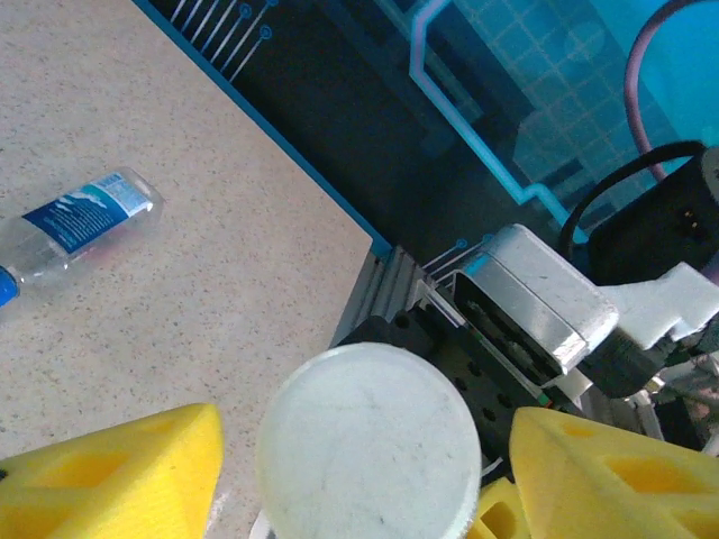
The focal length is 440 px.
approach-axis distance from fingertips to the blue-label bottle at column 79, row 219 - 232 mm
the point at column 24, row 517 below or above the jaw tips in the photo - Below
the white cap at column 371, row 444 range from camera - 79 mm
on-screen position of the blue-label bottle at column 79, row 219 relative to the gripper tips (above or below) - Above
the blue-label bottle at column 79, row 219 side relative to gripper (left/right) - Left
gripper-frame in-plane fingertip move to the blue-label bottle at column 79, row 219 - 213 mm to the left; 41 mm down
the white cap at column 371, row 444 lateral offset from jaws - 1 mm to the right
